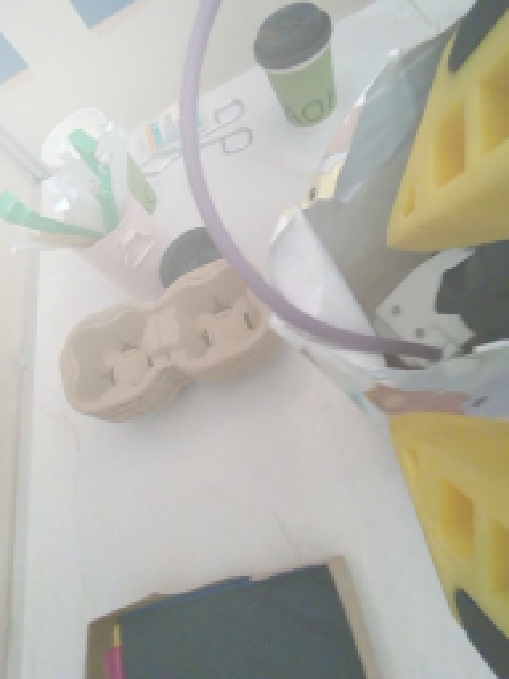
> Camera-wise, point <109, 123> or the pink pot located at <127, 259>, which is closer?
point <109, 123>
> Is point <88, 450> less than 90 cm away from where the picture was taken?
yes
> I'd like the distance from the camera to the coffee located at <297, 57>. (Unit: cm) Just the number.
44.6
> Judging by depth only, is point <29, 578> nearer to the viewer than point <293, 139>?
yes
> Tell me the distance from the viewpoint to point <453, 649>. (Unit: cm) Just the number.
29.0
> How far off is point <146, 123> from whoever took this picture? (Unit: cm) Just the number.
67.6
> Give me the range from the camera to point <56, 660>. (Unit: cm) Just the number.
38.8
